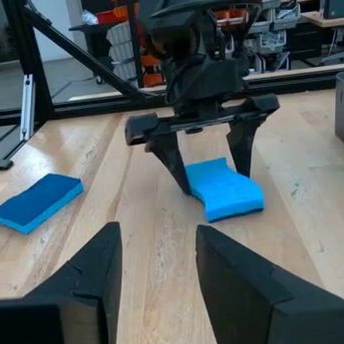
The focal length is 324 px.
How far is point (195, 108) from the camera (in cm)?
35.9
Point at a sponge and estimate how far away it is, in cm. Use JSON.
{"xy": [229, 195], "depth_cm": 34.3}
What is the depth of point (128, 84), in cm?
69.8
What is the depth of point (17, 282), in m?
0.309
